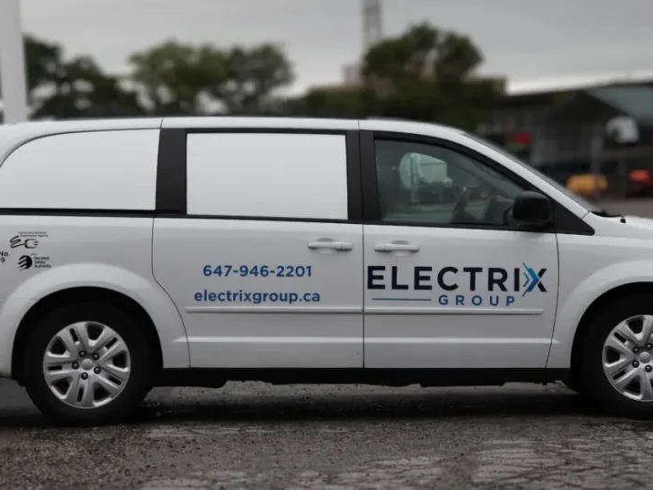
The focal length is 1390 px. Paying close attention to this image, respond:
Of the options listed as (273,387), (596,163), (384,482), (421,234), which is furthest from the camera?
(596,163)

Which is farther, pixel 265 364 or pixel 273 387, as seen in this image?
pixel 273 387

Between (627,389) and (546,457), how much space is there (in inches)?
50.1

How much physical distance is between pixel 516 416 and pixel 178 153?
2476mm

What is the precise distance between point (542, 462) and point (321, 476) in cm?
108

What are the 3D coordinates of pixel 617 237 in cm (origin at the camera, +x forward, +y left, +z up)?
(779, -164, 4)

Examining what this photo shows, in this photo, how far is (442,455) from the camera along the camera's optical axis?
6.78m

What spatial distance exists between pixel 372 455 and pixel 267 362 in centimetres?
116

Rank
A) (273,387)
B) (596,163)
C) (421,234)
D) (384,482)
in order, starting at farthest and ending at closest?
(596,163) > (273,387) > (421,234) > (384,482)

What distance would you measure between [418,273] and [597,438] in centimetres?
134

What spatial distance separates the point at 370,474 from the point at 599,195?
48549 mm

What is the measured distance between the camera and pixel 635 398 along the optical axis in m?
7.74

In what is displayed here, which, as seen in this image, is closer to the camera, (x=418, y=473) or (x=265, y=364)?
(x=418, y=473)

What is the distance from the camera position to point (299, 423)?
7997mm

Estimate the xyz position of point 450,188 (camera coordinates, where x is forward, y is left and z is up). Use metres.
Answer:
(7.89, -0.70, 0.32)

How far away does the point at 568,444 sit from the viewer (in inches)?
277

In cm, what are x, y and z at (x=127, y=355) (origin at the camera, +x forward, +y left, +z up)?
(773, 111, -61)

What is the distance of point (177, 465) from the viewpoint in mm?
6632

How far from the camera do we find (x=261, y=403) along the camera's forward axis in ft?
29.2

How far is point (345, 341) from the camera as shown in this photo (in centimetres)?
774

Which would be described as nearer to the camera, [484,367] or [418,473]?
[418,473]

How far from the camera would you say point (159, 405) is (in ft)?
29.0

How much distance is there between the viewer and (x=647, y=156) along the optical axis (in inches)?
2201
